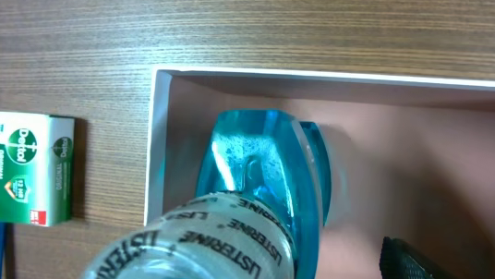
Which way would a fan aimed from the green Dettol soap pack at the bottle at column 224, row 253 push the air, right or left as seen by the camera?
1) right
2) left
1) right
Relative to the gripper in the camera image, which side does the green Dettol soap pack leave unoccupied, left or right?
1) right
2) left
1) right
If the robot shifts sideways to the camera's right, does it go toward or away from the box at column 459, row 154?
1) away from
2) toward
2) toward
